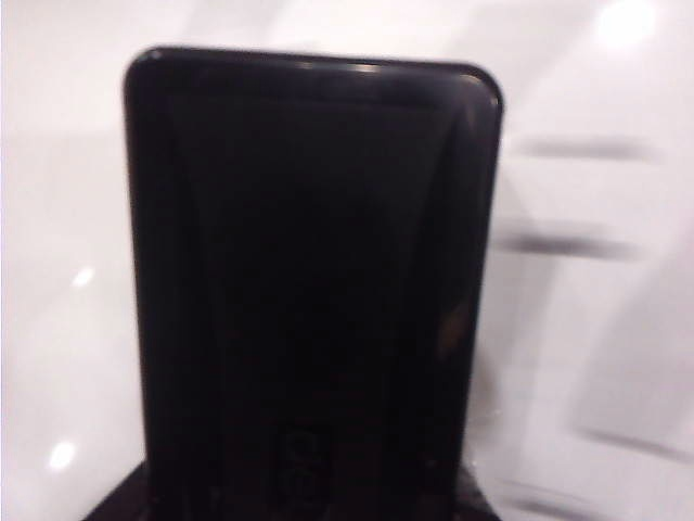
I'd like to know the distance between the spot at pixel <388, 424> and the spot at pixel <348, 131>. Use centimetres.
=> 4.7
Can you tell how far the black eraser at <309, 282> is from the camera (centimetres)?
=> 7.6
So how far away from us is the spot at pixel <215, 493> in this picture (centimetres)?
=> 8.2
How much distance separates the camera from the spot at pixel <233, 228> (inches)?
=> 2.9
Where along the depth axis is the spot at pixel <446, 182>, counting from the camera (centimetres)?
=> 7.1
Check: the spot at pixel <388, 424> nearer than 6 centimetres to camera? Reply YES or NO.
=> NO.
